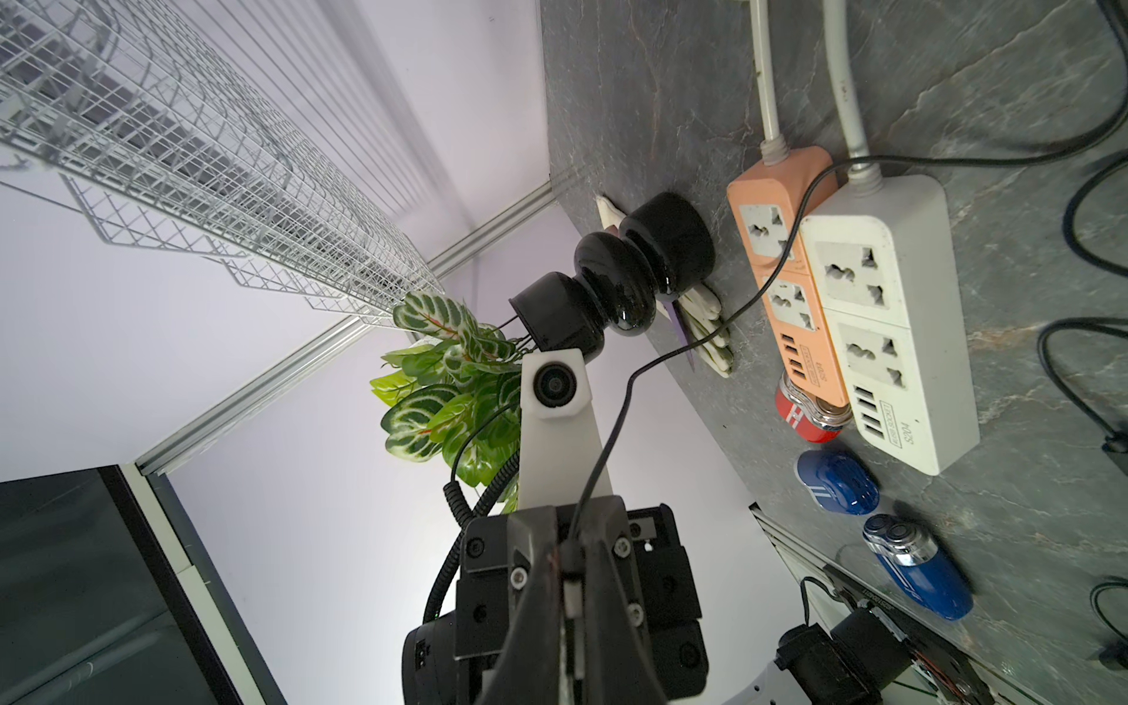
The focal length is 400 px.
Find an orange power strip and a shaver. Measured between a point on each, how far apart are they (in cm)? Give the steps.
Orange power strip: pixel (765, 194), depth ≈ 22.1 cm
Shaver: pixel (922, 568), depth ≈ 30.1 cm
Offset across the image ≈ 28.7 cm
Depth offset = 30.1 − 22.1 = 8.0 cm
Total distance = √(offset across the image² + depth offset²) = √(28.7² + 8.0²) = 29.8 cm
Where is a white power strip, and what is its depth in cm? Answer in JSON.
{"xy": [879, 238], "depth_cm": 17.4}
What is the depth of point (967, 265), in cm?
17.7
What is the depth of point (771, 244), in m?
0.239
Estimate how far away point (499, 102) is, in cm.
53.7
